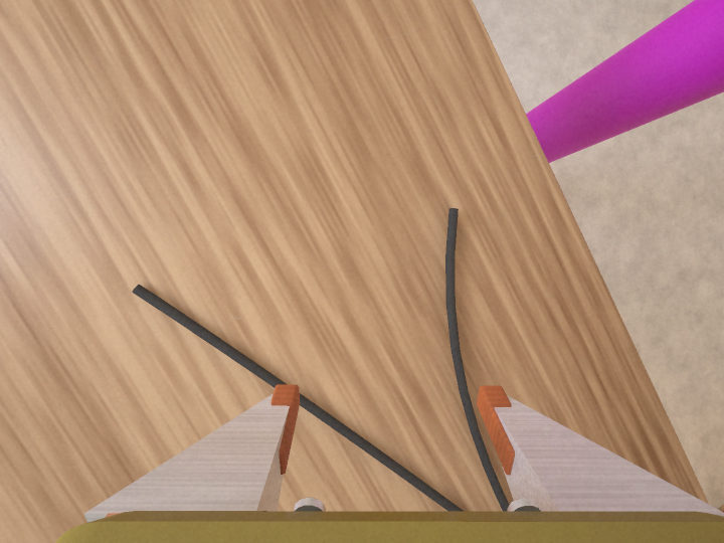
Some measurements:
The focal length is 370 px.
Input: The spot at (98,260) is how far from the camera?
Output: 8.1 inches
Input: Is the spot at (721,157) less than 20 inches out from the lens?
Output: no
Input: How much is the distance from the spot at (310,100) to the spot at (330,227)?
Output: 3.0 inches
